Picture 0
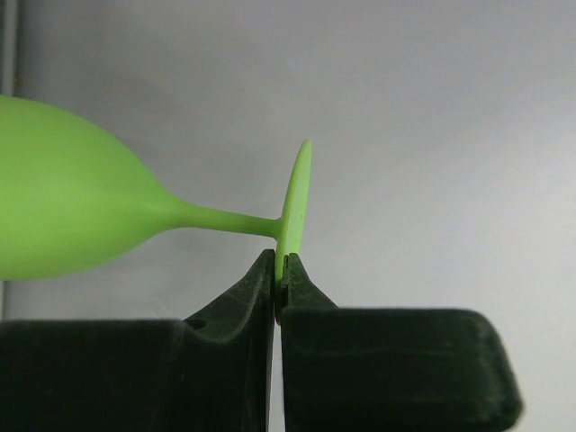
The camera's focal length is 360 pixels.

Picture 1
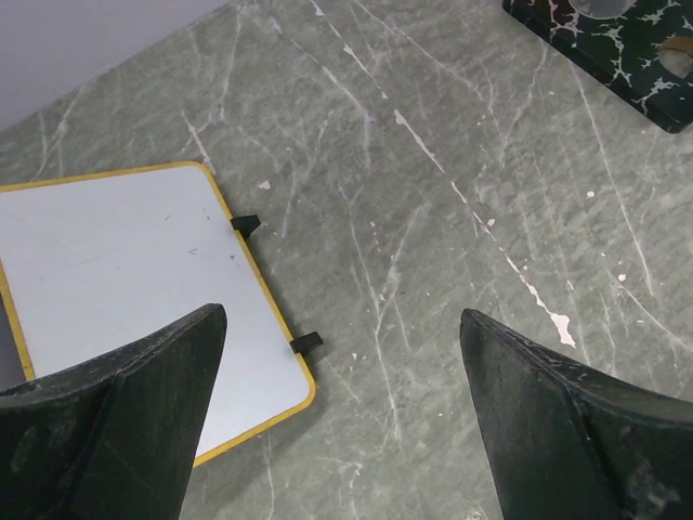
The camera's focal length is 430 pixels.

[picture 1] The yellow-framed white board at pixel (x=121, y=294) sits 38 cm from the camera.
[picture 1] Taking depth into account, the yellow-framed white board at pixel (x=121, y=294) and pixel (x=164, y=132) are 25 cm apart.
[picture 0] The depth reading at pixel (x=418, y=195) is 29 cm.
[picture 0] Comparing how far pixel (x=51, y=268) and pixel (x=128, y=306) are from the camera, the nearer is pixel (x=51, y=268).
